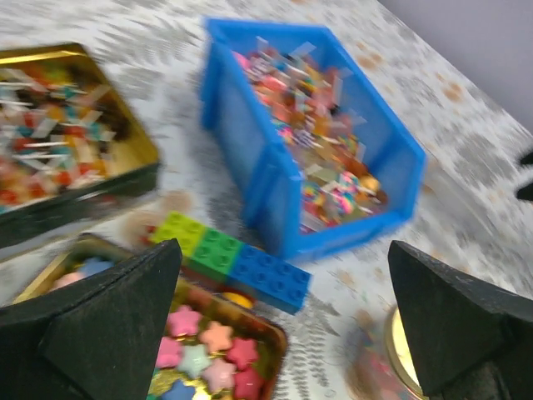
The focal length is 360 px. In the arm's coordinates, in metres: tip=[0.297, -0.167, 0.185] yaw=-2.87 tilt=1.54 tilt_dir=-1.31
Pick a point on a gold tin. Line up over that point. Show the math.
Gold tin: pixel (381, 378)
Going straight down, the gripper lands at: (217, 352)
Offset right in the picture ≈ 0.151 m
Offset up in the picture ≈ -0.005 m
Picture right, in the arm's axes = (cos(yaw), sin(yaw)) = (cos(-2.87), sin(-2.87)) = (-0.963, -0.268)
Picture up, in the arm's axes = (-sin(yaw), cos(yaw)) = (0.268, -0.963)
Move = offset right · picture right + offset up · picture up = 0.151 · (-0.963, -0.268) + (-0.005) · (0.268, -0.963) = (-0.147, -0.036) m
Goal = tip + move = (0.297, -0.167) + (-0.147, -0.036) = (0.150, -0.203) m
Length of the move = √((-0.147)² + (-0.036)²) = 0.151 m
Lined up before moving (within 0.02 m)? 0.151 ≥ 0.02, so no
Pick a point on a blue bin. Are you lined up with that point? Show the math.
Blue bin: pixel (266, 175)
Going straight down, the gripper lands at: (217, 352)
Offset right in the picture ≈ 0.015 m
Offset up in the picture ≈ 0.124 m
Picture right, in the arm's axes = (cos(yaw), sin(yaw)) = (cos(-2.87), sin(-2.87)) = (-0.963, -0.268)
Picture up, in the arm's axes = (-sin(yaw), cos(yaw)) = (0.268, -0.963)
Move = offset right · picture right + offset up · picture up = 0.015 · (-0.963, -0.268) + 0.124 · (0.268, -0.963) = (0.019, -0.123) m
Goal = tip + move = (0.297, -0.167) + (0.019, -0.123) = (0.316, -0.290) m
Length of the move = √(0.019² + (-0.123)²) = 0.124 m
Lined up (within 0.02 m)? 0.124 ≥ 0.02, so no
